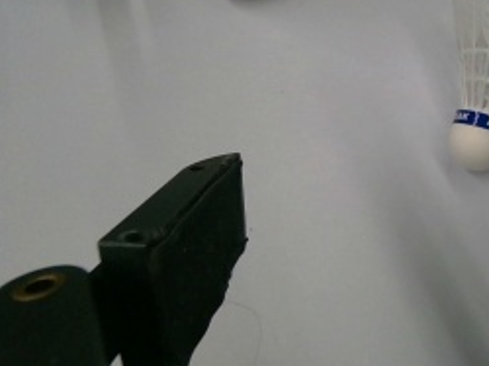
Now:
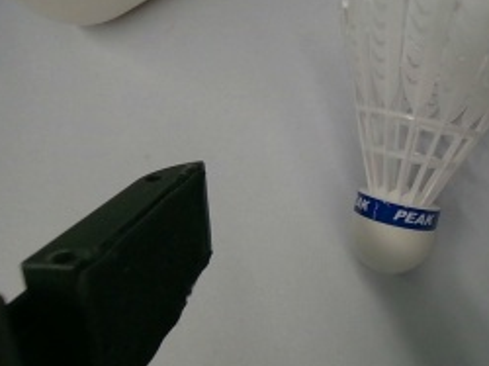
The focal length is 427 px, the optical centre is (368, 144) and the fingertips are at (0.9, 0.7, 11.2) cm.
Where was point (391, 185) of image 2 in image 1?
[485, 103]
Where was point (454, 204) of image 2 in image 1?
out of view
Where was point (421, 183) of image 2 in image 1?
out of view
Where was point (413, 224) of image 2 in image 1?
out of view
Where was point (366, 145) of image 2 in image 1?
[468, 77]
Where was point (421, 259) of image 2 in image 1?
out of view
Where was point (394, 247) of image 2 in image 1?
[484, 146]
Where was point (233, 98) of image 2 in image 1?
[351, 57]
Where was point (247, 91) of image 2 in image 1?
[362, 53]
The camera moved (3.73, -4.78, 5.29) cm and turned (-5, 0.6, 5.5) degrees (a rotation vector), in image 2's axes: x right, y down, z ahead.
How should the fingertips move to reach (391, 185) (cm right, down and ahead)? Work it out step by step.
Same point in image 1: (485, 103)
Lens distortion: small
Corrected for the turn = (485, 103) rotated by (5, -0.6, -5.5) degrees = (475, 54)
Shift in y = 54 − 185 = -131 px
Pixels from centre = 54 − 144 = -90 px
Depth = (focal length × move down − pixels from centre × move ahead) ÷ shift = (427 × (-4.78) − (-90) × 5.29) ÷ (-131) = (-2041.06 − (-476.1)) ÷ (-131) = -1564.96 ÷ (-131) = 11.9 cm
Right of the camera = (x − centre x) × depth ÷ focal length = (391 − 368) × 11.9 ÷ 427 = 0.6 cm
Down from the camera = (y − centre y) × depth ÷ focal length = (185 − 144) × 11.9 ÷ 427 = 1.1 cm
Offset = (right, down, depth) − fingertips = (0.6, 1.1, 11.9) − (0.9, 0.7, 11.2) = (-0.3, 0.4, 0.7) cm
Would closing now pinch that exact spot? yes
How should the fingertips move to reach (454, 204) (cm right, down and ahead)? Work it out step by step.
Same point in image 1: out of view, so can't triangulate
Depth ≈ 14.2 cm
Right of the camera = (x − centre x) × depth ÷ focal length = (454 − 368) × 14.2 ÷ 427 = 2.9 cm
Down from the camera = (y − centre y) × depth ÷ focal length = (204 − 144) × 14.2 ÷ 427 = 2.0 cm
Offset = (right, down, depth) − fingertips = (2.9, 2.0, 14.2) − (0.9, 0.7, 11.2) = (2.0, 1.3, 3.0) cm
Would closing now pinch that exact spot? no
